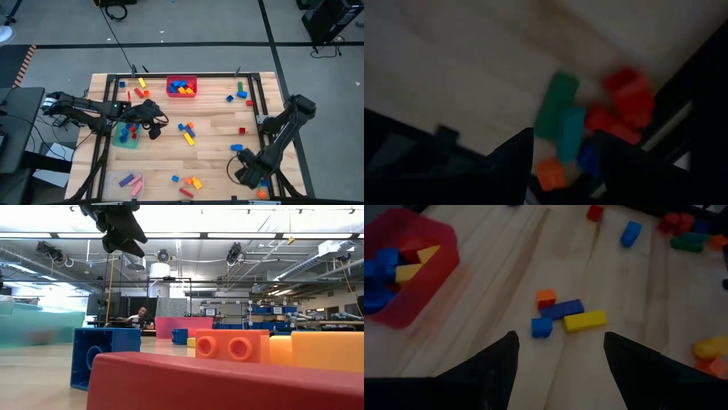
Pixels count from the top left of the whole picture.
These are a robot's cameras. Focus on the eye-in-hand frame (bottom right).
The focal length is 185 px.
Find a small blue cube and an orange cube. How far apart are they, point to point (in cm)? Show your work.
Small blue cube: at (541, 325), depth ≈ 28.6 cm
Orange cube: at (546, 297), depth ≈ 31.0 cm
Gap in the image plane ≈ 4.6 cm
Depth gap = 31.0 - 28.6 = 2.4 cm
Straight-line distance = √(gap in the image plane² + depth gap²) = √(4.6² + 2.4²) = 5.2 cm
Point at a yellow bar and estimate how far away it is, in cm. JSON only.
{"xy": [585, 320], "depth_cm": 31.8}
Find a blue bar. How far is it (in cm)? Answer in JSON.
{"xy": [561, 308], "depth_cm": 32.4}
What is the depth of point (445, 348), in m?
0.281
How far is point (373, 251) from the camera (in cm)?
30.5
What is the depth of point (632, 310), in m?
0.359
